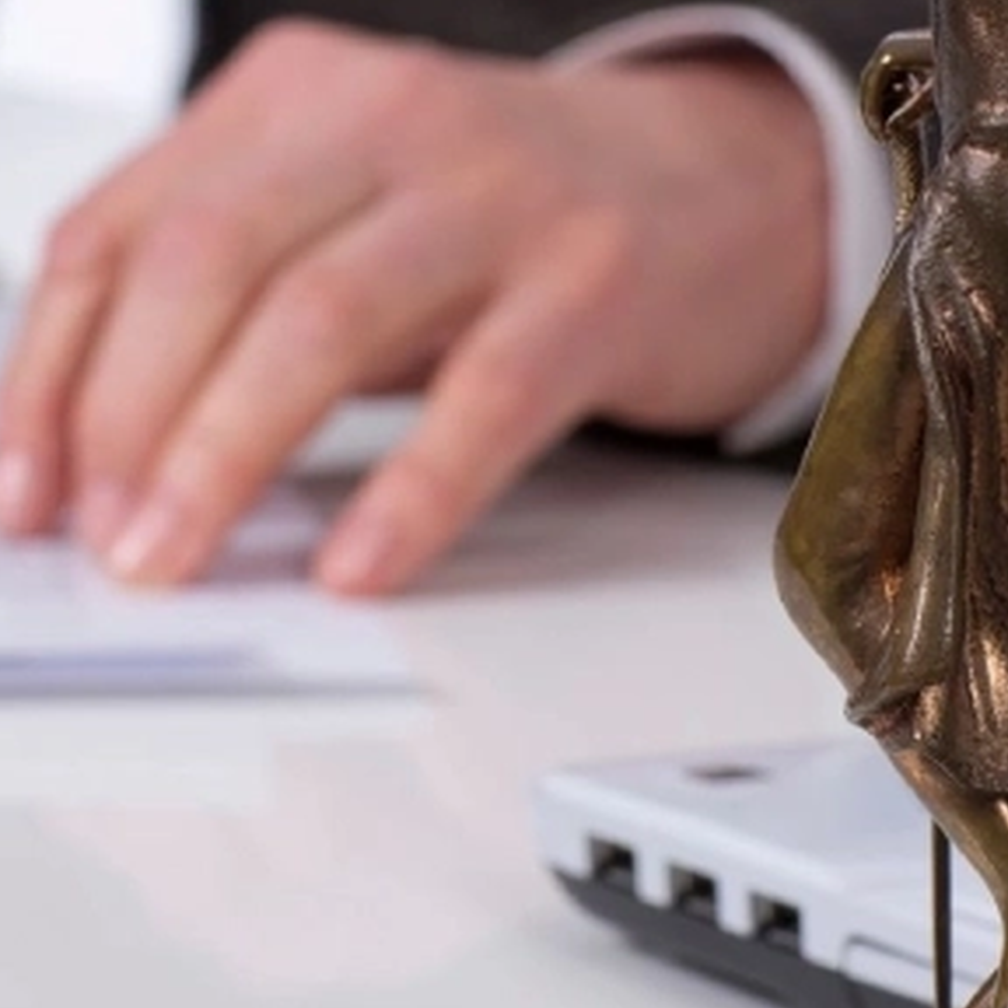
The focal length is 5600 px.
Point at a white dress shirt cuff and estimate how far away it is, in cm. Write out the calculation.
Pixel: (841, 173)
Edge pixels: (722, 5), (813, 421)
Apparent size = sqrt((813 - 722)^2 + (421 - 5)^2) = 426 px
True size: about 6.8 cm
Distance from the camera = focal length * true size / apparent size = 5600 * 6.8 / 426 = 89.4 cm
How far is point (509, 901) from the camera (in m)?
0.637
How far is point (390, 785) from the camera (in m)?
0.689
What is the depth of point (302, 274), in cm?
83.9
